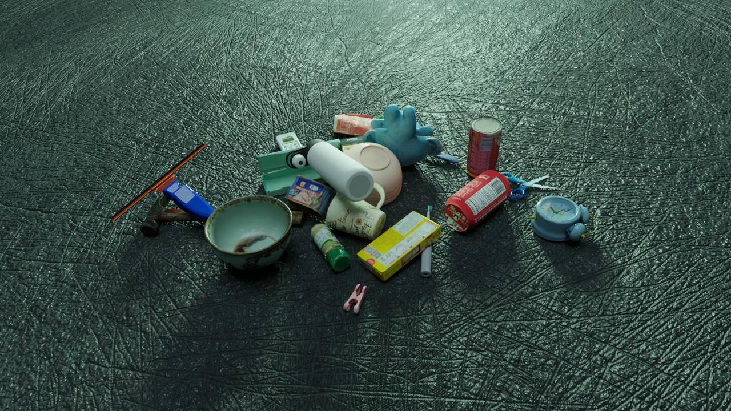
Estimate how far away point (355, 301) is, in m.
0.902
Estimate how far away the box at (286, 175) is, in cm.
116.0
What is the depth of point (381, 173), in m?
1.073
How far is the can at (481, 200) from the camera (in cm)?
104.6
